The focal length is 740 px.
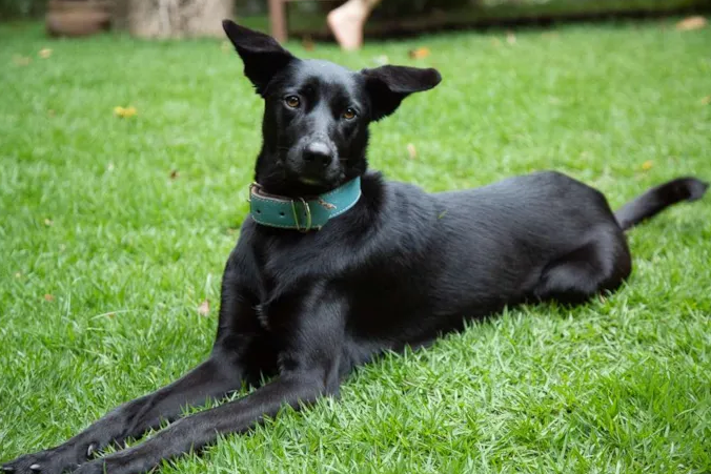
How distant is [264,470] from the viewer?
86.2 inches

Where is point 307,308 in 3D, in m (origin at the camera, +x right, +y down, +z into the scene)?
(-0.18, 0.26, 2.70)

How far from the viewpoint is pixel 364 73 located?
9.57 feet

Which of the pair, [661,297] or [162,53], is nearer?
[661,297]

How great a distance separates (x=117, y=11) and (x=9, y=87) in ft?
14.5

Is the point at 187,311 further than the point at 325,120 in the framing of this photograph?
Yes

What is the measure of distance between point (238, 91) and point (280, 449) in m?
5.32

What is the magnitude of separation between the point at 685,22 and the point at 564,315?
968 centimetres

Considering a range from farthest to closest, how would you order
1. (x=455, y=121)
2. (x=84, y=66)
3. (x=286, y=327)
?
1. (x=84, y=66)
2. (x=455, y=121)
3. (x=286, y=327)

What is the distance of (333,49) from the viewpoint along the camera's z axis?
9367 millimetres

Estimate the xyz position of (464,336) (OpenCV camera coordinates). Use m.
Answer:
(0.46, 0.43, 3.14)

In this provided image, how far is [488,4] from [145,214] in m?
12.7

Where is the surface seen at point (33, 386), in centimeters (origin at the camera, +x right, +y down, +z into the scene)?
(-116, 54, 266)

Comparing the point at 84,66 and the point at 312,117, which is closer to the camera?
the point at 312,117

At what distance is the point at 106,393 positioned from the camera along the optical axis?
2.66m

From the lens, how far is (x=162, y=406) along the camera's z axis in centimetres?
254

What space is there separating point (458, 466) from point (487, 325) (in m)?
1.15

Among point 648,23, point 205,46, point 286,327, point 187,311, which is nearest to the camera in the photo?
point 286,327

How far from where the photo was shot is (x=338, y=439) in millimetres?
2387

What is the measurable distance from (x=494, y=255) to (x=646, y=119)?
3855mm

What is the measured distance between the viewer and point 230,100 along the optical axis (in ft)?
22.4

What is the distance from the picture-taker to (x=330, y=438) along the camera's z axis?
94.4 inches

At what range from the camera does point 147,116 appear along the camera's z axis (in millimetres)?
6298
